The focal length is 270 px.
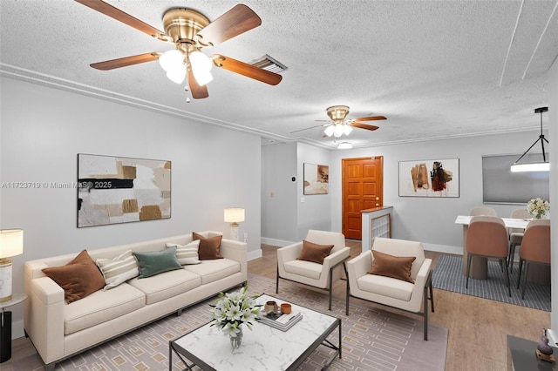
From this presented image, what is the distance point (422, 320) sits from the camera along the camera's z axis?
2.98 meters

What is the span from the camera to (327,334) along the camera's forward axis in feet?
7.10

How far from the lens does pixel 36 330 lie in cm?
235

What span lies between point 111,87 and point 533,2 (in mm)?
3648

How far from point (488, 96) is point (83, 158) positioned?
4.87 meters

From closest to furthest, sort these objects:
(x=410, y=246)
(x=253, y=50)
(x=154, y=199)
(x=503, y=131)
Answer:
(x=253, y=50), (x=410, y=246), (x=154, y=199), (x=503, y=131)

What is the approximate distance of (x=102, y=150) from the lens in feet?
10.9

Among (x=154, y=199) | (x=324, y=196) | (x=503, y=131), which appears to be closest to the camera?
(x=154, y=199)

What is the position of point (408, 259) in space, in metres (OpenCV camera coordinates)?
(1.45, 0.84, 3.05)

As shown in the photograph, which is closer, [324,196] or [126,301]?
[126,301]

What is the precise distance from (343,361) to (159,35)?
2.81m

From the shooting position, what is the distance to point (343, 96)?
3248 millimetres

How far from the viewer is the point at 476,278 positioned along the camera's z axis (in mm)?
4262

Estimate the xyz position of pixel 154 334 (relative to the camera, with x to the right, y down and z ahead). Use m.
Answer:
(-1.24, 1.50, 2.72)

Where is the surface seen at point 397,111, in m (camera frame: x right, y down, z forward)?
(1.70, -1.07, 3.91)

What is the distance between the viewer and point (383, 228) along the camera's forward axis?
605cm

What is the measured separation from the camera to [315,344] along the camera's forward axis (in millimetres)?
2033

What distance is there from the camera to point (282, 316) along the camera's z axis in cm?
233

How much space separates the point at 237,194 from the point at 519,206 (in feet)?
17.7

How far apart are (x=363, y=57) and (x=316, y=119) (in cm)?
211

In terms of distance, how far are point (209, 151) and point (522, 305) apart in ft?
15.9

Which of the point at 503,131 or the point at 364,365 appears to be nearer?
the point at 364,365
